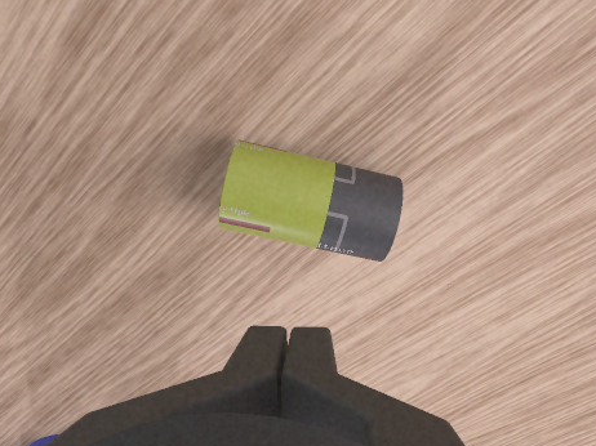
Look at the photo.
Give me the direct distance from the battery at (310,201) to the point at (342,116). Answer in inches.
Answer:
Best guess: 1.5 inches.
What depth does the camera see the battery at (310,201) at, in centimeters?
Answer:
Its depth is about 15.1 centimeters.
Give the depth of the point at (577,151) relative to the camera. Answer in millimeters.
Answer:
Around 163 millimeters.
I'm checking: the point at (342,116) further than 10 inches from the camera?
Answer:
No
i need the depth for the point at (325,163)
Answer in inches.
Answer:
About 6.3 inches.
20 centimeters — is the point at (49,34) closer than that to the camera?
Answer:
Yes
